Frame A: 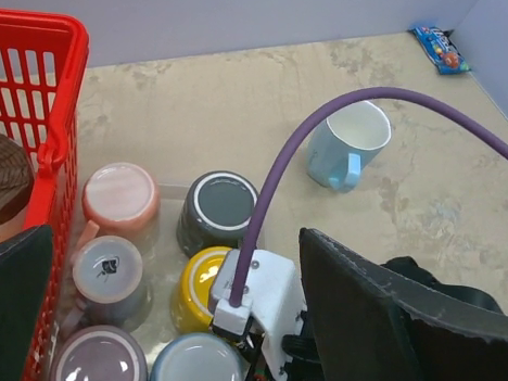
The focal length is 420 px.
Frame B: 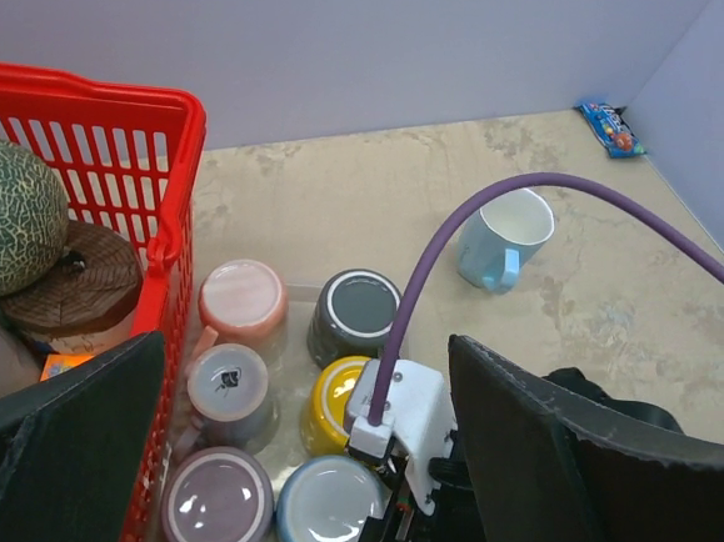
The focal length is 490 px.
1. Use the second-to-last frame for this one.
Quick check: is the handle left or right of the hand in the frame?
Right
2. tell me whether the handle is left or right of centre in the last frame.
Right
